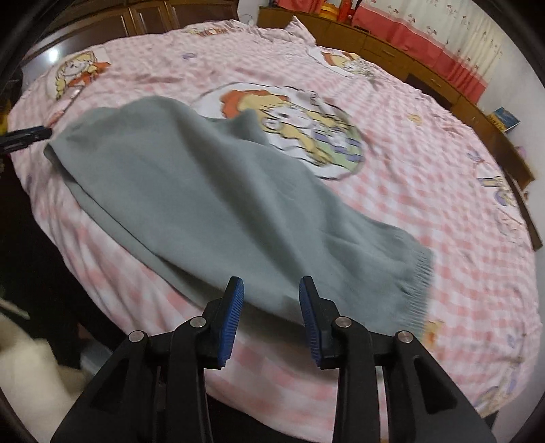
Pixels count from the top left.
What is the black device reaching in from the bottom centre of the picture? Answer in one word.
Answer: Gripper
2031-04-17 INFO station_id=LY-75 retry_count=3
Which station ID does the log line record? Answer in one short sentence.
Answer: The station ID is LY-75.
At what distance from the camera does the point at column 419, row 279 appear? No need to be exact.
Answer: 7 inches
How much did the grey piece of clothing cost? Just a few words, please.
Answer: Can't tell from the photo.
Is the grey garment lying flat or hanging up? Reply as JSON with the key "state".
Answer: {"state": "lying flat"}
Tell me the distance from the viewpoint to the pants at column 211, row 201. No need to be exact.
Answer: 8 inches
